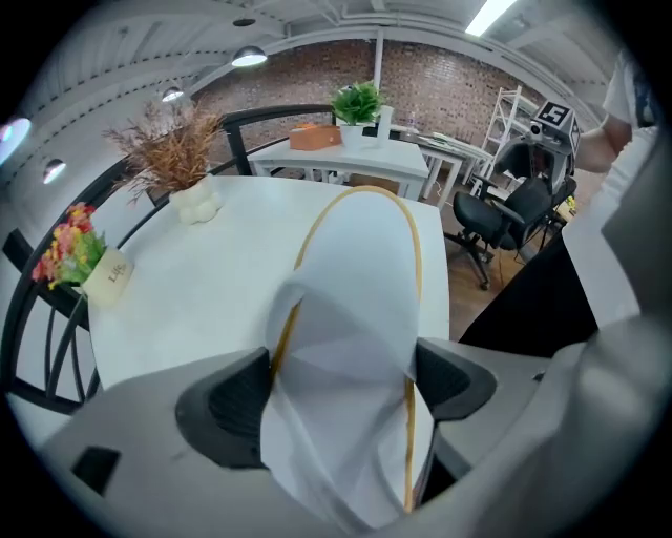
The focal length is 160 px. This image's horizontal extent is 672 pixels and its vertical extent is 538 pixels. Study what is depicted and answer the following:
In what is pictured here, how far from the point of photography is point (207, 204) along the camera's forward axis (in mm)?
276

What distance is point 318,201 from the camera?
31.4 centimetres

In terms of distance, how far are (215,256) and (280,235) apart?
0.114 metres

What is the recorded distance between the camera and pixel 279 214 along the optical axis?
0.934 feet

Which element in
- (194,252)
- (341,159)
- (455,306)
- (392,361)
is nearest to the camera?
(392,361)

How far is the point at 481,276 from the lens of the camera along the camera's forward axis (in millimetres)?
1151

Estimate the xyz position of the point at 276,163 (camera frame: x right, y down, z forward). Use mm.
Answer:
(-304, -507, 663)

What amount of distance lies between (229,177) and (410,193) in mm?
707

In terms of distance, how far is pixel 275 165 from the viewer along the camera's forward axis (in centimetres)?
67.3

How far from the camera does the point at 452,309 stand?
1.005 metres

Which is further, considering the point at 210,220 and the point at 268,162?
the point at 268,162

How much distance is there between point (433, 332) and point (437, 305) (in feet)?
0.122

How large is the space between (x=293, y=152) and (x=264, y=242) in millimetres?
630

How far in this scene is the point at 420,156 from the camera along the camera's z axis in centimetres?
63.0

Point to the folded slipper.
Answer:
(352,294)

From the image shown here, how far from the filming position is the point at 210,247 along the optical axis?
23.3cm

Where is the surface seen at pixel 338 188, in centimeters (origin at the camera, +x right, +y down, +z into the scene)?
(-0.1, -18.4, 34.8)

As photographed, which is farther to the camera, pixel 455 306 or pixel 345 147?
pixel 455 306
